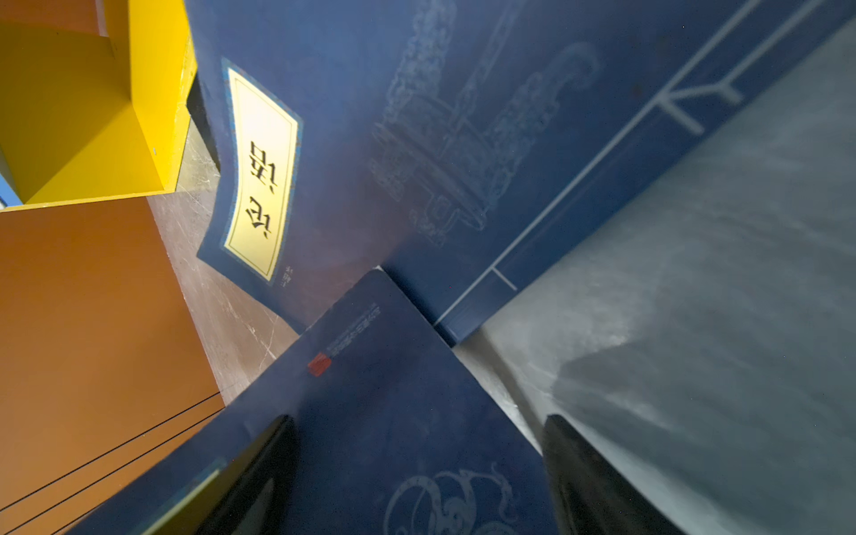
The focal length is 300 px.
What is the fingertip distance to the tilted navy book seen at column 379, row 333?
The tilted navy book seen at column 379, row 333 lies roughly 1.2 inches from the fingertips.
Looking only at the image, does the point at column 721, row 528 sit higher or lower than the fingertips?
The point at column 721, row 528 is lower in the image.
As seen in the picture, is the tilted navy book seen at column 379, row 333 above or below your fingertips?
In the picture, the tilted navy book seen at column 379, row 333 is above the fingertips.
